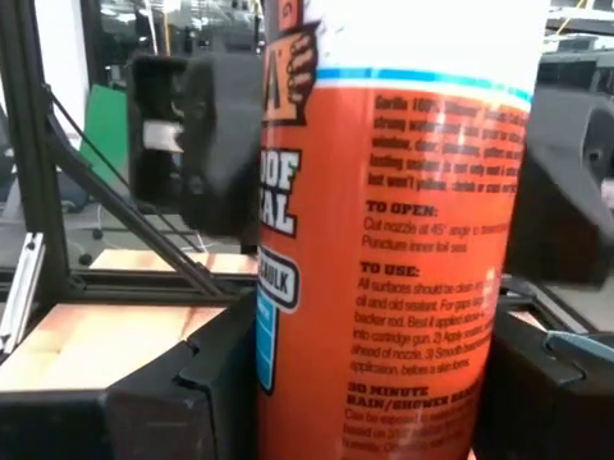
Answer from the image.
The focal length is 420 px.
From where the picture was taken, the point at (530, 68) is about 6.4 centimetres away.
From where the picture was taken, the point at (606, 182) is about 14.6 centimetres away.
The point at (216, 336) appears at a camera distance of 7.5 centimetres.
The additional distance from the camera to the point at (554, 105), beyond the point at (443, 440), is 5.5 centimetres.
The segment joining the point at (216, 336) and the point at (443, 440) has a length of 4.3 centimetres.
